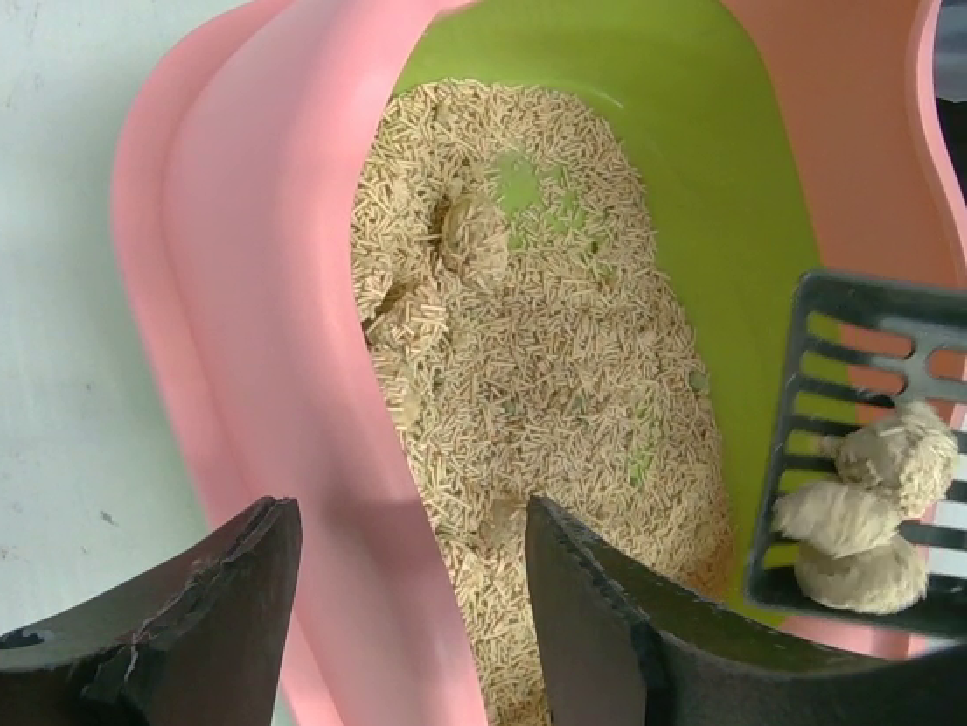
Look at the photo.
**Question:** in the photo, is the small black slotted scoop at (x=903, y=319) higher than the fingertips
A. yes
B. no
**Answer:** A

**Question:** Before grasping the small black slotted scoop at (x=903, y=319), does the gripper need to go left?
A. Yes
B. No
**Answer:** B

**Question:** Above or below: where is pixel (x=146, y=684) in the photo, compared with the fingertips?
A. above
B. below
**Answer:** B

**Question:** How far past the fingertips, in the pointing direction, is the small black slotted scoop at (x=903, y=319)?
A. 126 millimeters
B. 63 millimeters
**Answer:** B

